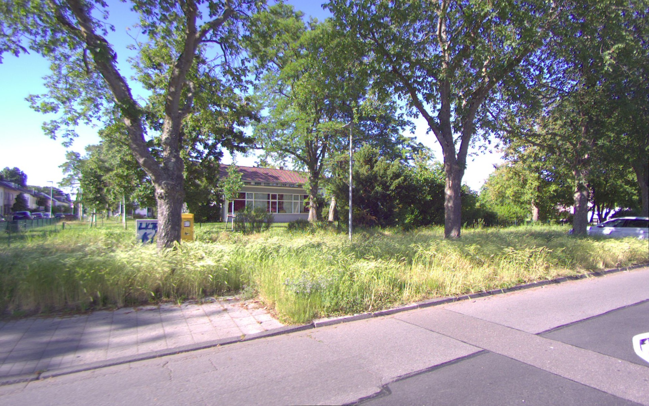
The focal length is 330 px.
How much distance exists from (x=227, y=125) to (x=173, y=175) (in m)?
10.3

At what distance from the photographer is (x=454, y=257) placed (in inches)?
322

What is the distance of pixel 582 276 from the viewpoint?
8.29 meters

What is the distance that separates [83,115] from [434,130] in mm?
10277

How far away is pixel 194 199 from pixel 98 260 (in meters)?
9.68

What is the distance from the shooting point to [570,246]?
9.70m

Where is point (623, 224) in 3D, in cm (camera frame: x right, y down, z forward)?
(1340, 83, 1502)

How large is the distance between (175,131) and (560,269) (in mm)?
9636

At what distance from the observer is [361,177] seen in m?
21.2

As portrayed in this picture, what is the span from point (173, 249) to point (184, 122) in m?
8.20

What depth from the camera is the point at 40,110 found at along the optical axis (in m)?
7.72

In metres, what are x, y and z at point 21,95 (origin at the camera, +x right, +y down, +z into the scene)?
(-6.75, -2.32, 7.35)

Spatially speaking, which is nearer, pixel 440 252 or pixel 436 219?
pixel 440 252

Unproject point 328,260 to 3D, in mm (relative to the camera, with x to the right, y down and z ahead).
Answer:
(23, 969, 6127)

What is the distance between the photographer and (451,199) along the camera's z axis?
10.7 metres

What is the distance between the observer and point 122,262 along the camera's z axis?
17.9 ft

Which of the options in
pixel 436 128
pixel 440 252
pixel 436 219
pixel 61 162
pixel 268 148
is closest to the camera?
pixel 440 252

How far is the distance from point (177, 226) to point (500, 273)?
23.4ft

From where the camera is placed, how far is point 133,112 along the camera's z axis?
5.97 meters

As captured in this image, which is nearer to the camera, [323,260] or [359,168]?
[323,260]

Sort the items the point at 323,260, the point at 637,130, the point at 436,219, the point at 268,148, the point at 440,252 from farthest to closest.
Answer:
the point at 268,148, the point at 436,219, the point at 637,130, the point at 440,252, the point at 323,260

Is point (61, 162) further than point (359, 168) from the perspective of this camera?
Yes

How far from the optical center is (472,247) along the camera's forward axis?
8.38 m
